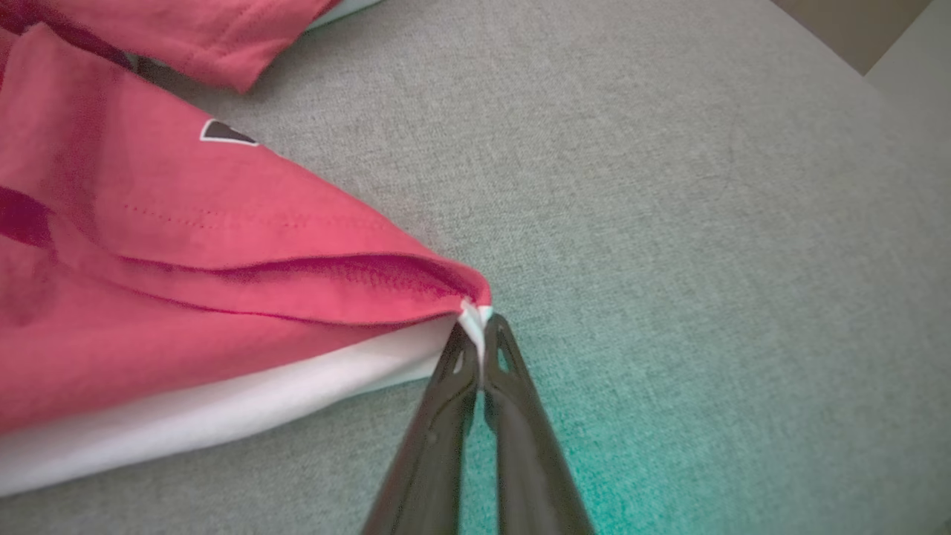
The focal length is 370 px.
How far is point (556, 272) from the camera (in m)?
0.116
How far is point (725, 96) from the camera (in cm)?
15.8
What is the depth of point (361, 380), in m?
0.096
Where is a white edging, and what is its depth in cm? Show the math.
Position in the image: (224, 416)
Opposite edges: (221, 381), (236, 439)
Size in the image = √((236 − 221)² + (439 − 381)²) = 60 px
Real size ≈ 1.5 cm
Distance from the camera = focal length × real size / size in the image = 370 × 1.5 / 60 = 9.2 cm
